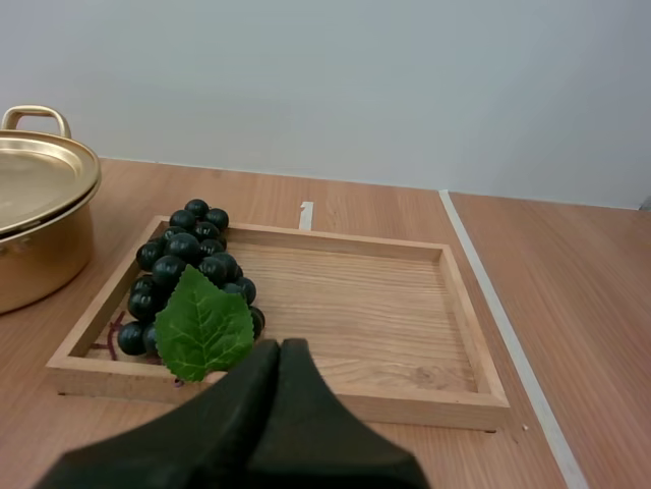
what is distance of pixel column 82, row 250 to the camera
Answer in centimetres. No need to be exact. Digits only.
Answer: 30
the camera and pixel column 4, row 293 less than 10 centimeters apart? (yes/no)
Answer: no
What is the distance between the camera and pixel column 589, row 432? Answer in centimetres. No need to be exact. Digits only.
Answer: 24
Nearer to camera: pixel column 477, row 66, or pixel column 167, row 246?
Answer: pixel column 167, row 246
Estimate depth: pixel column 298, row 160. Answer in centimetres. No need to be exact. Digits only.
Answer: 48
